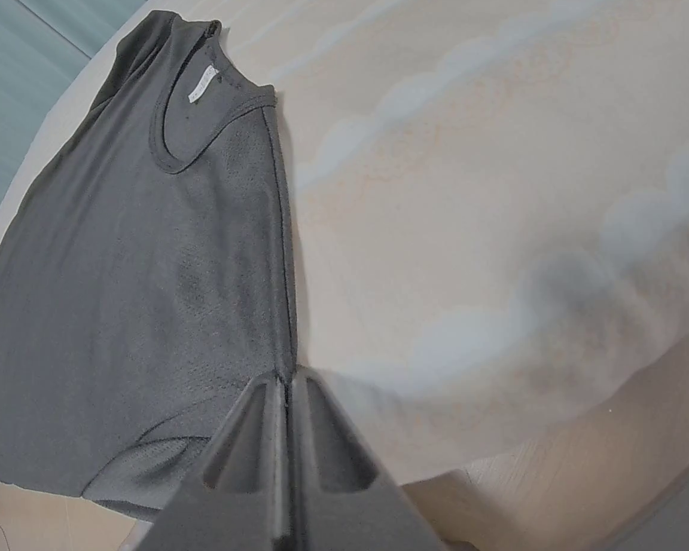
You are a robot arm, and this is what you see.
Compute the depth of the spot at pixel <286, 357> in camera coordinates.
The camera sees the spot at pixel <286, 357> at a depth of 3.6 inches.

How far is the spot at pixel <58, 78> from where the picture was taken?
Measured from the camera, the spot at pixel <58, 78> is 37.2 inches away.

Which one's nearer, the spot at pixel <432, 444> or the spot at pixel <94, 189>?
Between the spot at pixel <432, 444> and the spot at pixel <94, 189>, the one more in the foreground is the spot at pixel <432, 444>.

